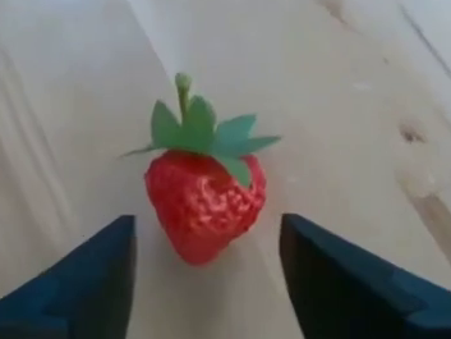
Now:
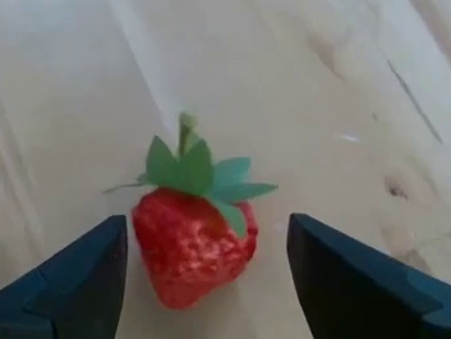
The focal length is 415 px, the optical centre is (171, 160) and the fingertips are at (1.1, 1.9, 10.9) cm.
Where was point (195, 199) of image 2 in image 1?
[201, 158]
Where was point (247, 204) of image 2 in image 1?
[252, 156]
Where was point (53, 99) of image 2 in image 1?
[69, 78]
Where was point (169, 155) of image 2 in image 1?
[171, 117]
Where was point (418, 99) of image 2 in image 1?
[431, 39]
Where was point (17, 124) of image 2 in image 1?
[39, 107]
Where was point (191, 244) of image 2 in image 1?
[199, 200]
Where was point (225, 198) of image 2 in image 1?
[230, 154]
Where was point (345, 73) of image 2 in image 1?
[354, 22]
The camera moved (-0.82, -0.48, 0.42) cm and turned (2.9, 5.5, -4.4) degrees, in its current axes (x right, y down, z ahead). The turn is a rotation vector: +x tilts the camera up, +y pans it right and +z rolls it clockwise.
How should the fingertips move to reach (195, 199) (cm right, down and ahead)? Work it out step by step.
Same point in image 1: (201, 158)
Lens distortion: small
Without the rotation = (201, 158) rotated by (-2.9, -5.5, 4.4) degrees = (160, 180)
Shift in x = 160 − 195 = -35 px
Pixels from centre = 160 − 171 = -11 px
Depth = (focal length × move right − pixels from centre × move ahead) / shift = (415 × (-0.82) − (-11) × 0.42) / (-35) = (-340.3 − (-4.62)) / (-35) = -335.68 / (-35) = 9.6 cm
Right of the camera = (x − centre x) × depth / focal length = (195 − 171) × 9.6 / 415 = 0.6 cm
Down from the camera = (y − centre y) × depth / focal length = (199 − 160) × 9.6 / 415 = 0.9 cm
Offset = (right, down, depth) − fingertips = (0.6, 0.9, 9.6) − (1.1, 1.9, 10.9) = (-0.5, -1.0, -1.3) cm
If I closed now, would that point be between the fingertips? maybe
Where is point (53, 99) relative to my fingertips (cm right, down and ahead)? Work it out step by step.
Same point in image 1: (69, 78)
Lens distortion: small
Without the rotation = (69, 78) rotated by (-2.9, -5.5, 4.4) degrees = (33, 88)
Shift in x = 33 − 53 = -20 px
Pixels from centre = 33 − 171 = -138 px
Depth = (focal length × move right − pixels from centre × move ahead) / shift = (415 × (-0.82) − (-138) × 0.42) / (-20) = (-340.3 − (-57.96)) / (-20) = -282.34 / (-20) = 14.1 cm
Right of the camera = (x − centre x) × depth / focal length = (53 − 171) × 14.1 / 415 = -4.0 cm
Down from the camera = (y − centre y) × depth / focal length = (99 − 160) × 14.1 / 415 = -2.1 cm
Offset = (right, down, depth) − fingertips = (-4.0, -2.1, 14.1) − (1.1, 1.9, 10.9) = (-5.1, -4.0, 3.2) cm
If I closed now, would that point be between the fingertips? no
